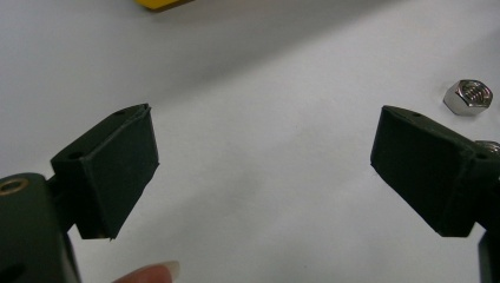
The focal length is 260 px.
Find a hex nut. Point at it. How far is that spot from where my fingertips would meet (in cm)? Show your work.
Where the fingertips would meet: at (261, 130), depth ≈ 10.8 cm
Hex nut: at (467, 99), depth ≈ 16.1 cm
Forward = object depth − fingertip depth = 16.1 − 10.8 = 5.3 cm
Right of the fingertips ≈ 13.3 cm
Down from the fingertips ≈ -2.2 cm
Total distance = √(forward² + right² + down²) = √(5.3² + 13.3² + (-2.2)²) = 14.5 cm
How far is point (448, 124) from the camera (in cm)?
16.6
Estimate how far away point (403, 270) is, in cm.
13.0
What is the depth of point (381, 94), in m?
0.17
